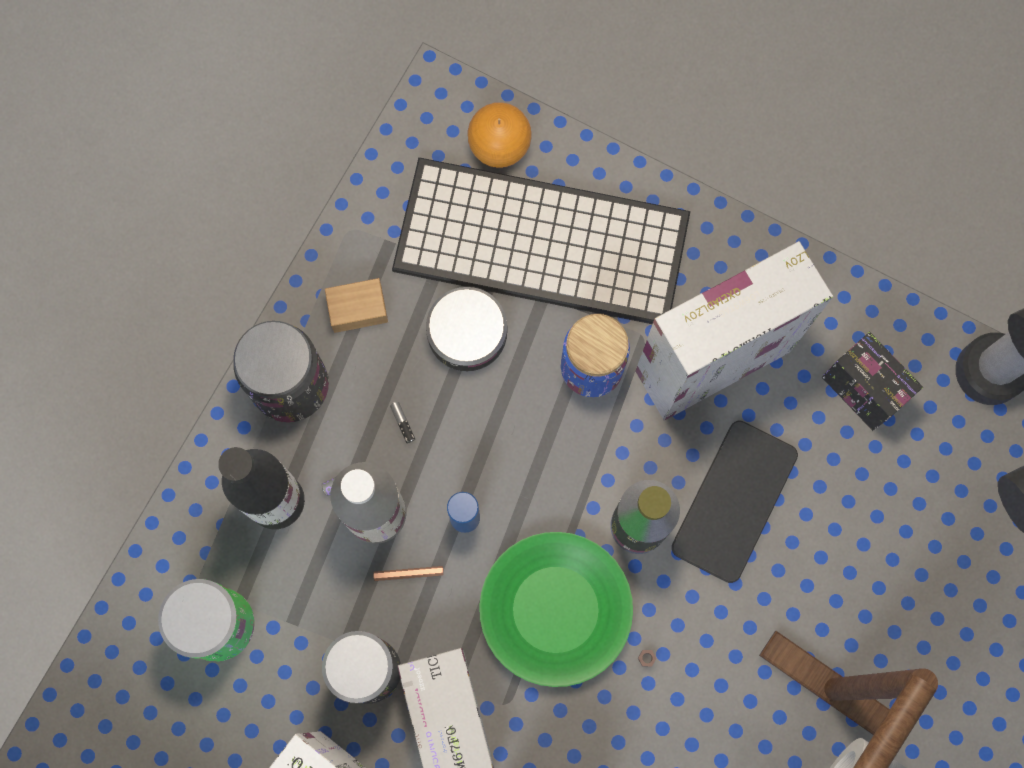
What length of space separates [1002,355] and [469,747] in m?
0.648

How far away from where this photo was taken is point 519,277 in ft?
5.096

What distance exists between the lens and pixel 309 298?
1.566 m

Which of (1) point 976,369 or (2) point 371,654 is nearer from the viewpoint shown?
(2) point 371,654

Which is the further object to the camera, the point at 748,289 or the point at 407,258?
the point at 407,258

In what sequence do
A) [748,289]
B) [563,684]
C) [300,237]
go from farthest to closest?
1. [300,237]
2. [563,684]
3. [748,289]

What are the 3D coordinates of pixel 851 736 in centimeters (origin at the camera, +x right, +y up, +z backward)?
(34.1, -35.4, -146.6)

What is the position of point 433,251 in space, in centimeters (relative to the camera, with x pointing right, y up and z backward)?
(-8.4, 14.2, -156.2)

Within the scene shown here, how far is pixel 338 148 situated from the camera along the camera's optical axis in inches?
102.55

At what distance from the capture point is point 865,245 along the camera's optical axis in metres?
2.567

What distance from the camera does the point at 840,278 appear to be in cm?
157.1

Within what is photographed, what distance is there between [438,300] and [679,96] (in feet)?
4.061

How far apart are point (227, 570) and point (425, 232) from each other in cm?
41.2

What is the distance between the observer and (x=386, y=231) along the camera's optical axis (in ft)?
5.191

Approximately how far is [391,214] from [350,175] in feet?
0.210

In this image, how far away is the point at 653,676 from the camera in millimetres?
1479

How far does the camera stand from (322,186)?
258.9 centimetres
